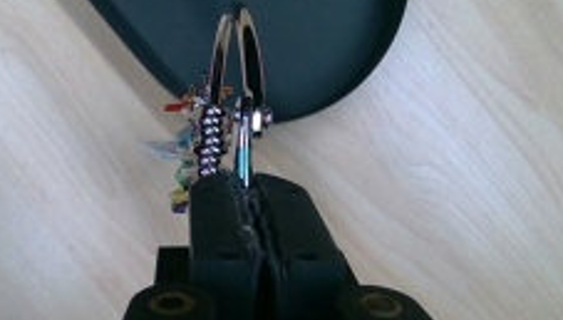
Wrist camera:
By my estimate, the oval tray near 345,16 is 32.1 centimeters from the camera.
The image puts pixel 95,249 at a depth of 30.5 centimeters.
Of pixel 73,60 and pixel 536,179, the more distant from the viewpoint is pixel 536,179.
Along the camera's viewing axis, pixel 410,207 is 33.9 centimeters out.
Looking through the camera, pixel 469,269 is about 34.9 centimeters away.
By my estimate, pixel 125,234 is 30.8 centimeters from the camera.
